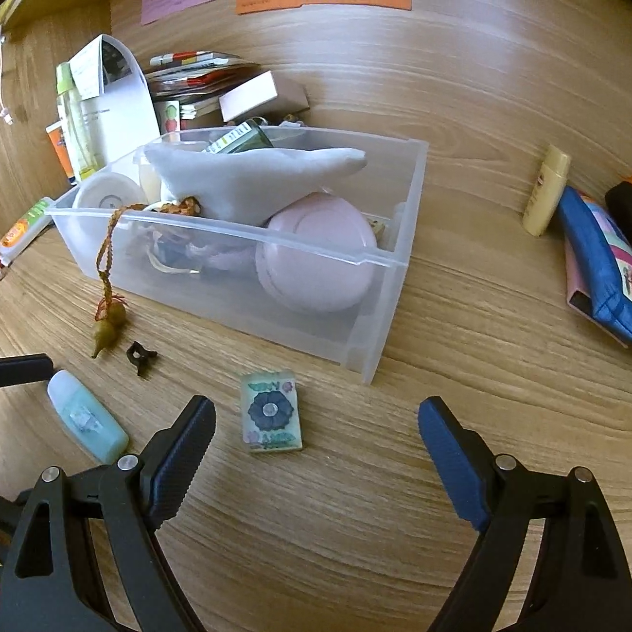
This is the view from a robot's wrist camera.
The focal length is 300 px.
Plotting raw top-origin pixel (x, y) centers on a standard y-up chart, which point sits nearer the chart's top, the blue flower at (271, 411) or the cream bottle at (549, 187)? the blue flower
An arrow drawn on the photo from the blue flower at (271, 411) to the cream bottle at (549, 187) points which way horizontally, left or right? right
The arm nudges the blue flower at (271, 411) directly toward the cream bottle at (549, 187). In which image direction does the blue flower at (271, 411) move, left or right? right
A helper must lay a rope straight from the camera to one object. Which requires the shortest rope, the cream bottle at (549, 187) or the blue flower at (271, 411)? the blue flower
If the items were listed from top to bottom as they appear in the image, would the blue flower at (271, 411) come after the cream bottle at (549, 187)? yes
